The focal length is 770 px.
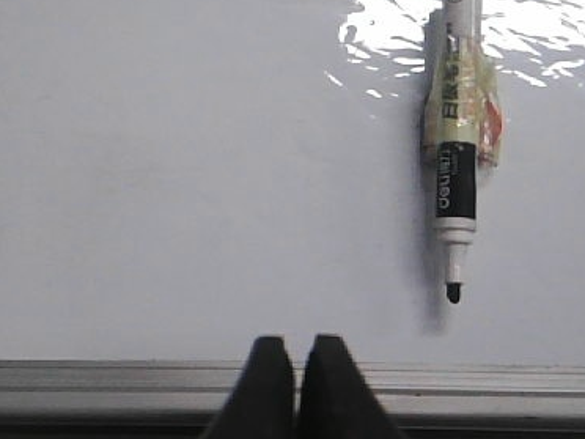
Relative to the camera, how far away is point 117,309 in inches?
11.45

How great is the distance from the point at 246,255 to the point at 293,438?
0.635 ft

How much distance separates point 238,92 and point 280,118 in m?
0.021

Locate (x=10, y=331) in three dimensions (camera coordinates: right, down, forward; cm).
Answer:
(-10.3, 4.0, 28.8)

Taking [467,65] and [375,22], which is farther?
[375,22]

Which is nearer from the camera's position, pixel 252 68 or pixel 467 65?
pixel 467 65

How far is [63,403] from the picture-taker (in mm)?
278

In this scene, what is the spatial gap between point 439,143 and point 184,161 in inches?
3.90

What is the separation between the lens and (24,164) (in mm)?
304

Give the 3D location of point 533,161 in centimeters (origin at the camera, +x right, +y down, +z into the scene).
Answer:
(9.6, -2.3, 30.7)

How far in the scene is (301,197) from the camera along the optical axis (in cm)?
30.2

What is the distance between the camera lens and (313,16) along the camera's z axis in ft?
1.052

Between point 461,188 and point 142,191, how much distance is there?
0.399 feet

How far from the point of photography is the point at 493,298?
0.965ft

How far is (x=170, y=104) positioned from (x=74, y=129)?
39 mm

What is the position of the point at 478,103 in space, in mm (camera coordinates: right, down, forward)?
(69, -43, 286)

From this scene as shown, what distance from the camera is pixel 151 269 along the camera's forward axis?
0.294 metres

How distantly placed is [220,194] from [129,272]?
0.045 meters

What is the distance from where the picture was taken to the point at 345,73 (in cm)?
31.5

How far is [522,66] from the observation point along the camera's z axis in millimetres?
317

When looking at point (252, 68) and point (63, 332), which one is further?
point (252, 68)
